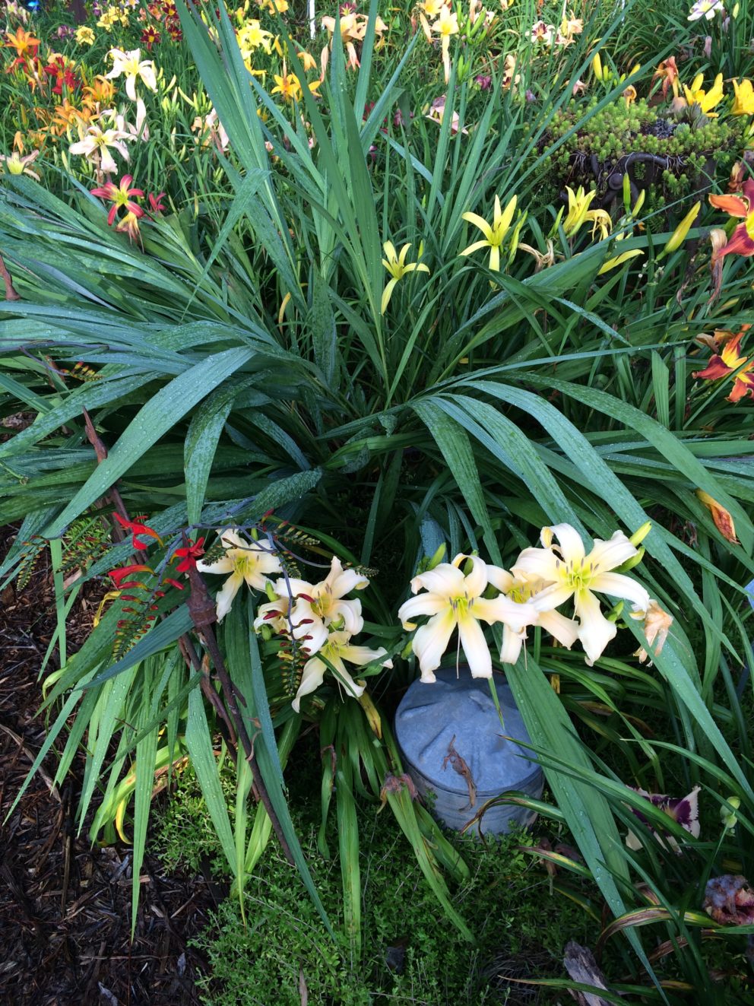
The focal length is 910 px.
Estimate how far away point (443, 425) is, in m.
1.314
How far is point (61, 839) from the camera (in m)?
1.612
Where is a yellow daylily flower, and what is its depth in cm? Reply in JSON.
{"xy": [492, 230], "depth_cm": 152.8}
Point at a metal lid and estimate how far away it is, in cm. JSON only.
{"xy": [464, 734], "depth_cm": 140.7}
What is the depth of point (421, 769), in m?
1.404
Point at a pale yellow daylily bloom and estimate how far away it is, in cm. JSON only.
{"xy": [583, 581], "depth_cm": 109.8}
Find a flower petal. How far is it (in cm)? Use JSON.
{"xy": [592, 626], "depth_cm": 108.9}
